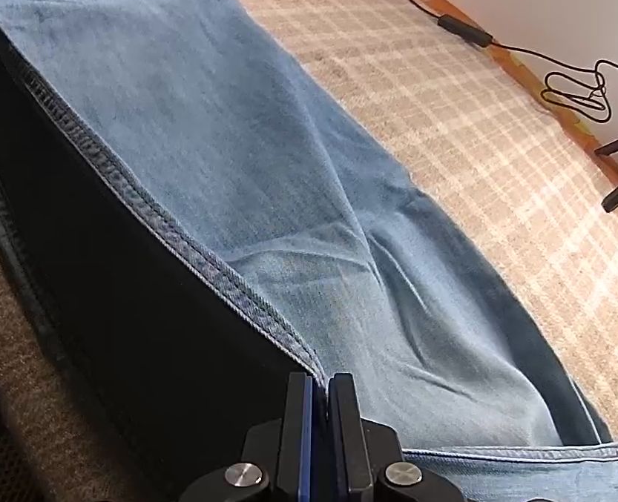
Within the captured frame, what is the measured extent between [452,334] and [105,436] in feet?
0.55

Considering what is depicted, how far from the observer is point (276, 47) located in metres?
0.31

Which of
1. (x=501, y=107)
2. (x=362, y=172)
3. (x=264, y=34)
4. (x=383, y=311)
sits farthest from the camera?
(x=501, y=107)

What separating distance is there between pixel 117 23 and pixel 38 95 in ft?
0.42

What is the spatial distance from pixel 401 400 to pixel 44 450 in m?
0.15

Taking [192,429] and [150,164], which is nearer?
[192,429]

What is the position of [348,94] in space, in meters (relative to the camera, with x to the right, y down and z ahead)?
(0.028, -0.113, 0.317)

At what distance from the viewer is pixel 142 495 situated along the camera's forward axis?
14.5cm

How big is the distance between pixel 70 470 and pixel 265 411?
82mm

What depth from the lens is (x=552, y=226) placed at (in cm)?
32.4

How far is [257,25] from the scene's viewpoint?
1.065 ft

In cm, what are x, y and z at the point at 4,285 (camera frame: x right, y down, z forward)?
(-13.2, 1.4, 16.6)

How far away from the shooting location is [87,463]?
14.4 cm

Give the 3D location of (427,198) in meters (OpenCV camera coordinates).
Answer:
(0.072, -0.032, 0.271)

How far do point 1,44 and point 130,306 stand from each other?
0.579ft

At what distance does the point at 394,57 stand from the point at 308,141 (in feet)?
0.56

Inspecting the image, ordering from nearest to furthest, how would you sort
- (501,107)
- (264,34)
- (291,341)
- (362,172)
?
(291,341) < (362,172) < (264,34) < (501,107)

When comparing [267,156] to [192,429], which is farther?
[267,156]

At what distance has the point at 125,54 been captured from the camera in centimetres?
26.0

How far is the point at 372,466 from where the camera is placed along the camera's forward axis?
8.0 centimetres

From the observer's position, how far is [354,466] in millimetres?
78

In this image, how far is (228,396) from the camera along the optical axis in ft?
0.48
